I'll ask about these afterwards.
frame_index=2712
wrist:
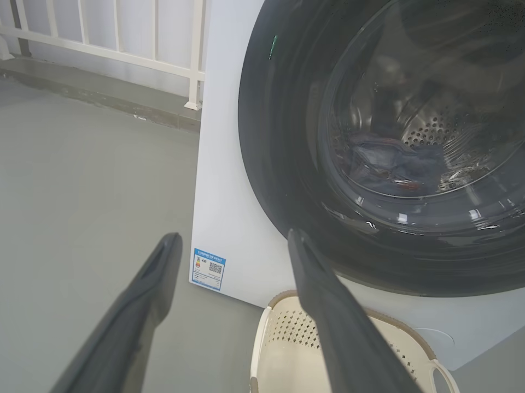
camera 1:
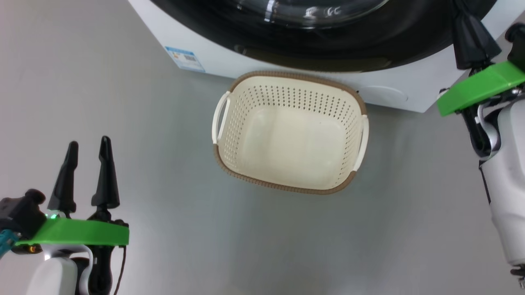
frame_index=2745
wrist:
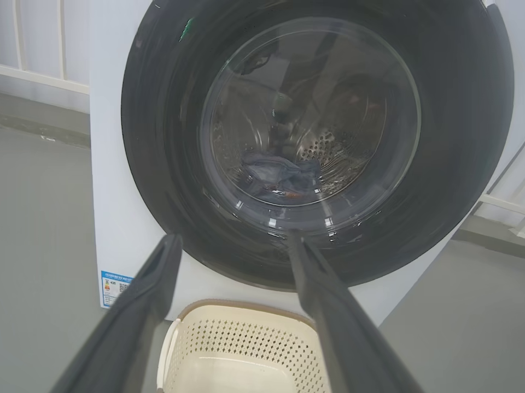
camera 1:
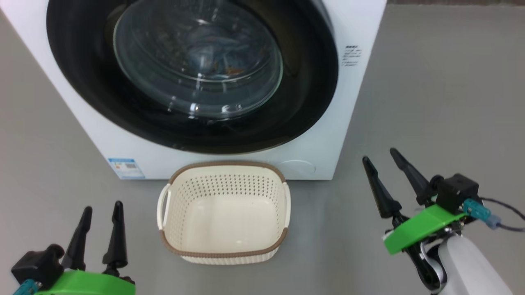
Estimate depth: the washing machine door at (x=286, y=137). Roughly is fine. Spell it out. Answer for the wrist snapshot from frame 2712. thirty-three centimetres
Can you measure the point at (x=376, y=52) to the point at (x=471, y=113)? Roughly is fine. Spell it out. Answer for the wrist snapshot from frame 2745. thirteen centimetres
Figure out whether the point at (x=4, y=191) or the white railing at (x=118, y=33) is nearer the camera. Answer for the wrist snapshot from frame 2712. the point at (x=4, y=191)
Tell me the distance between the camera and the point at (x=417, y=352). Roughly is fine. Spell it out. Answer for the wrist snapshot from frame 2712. forty-five centimetres
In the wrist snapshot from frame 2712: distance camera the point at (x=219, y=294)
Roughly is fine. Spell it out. fifty-nine centimetres
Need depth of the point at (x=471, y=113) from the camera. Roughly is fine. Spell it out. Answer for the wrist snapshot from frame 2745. thirty-one centimetres
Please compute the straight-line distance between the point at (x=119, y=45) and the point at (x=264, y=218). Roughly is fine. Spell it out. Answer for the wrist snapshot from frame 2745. thirty centimetres
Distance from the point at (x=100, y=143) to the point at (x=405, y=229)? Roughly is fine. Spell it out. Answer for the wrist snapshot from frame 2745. forty-five centimetres
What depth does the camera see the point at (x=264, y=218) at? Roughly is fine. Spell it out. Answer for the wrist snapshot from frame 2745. forty-two centimetres
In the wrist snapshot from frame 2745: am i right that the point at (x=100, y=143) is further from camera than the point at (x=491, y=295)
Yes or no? no
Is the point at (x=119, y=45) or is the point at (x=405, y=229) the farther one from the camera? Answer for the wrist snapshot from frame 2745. the point at (x=405, y=229)
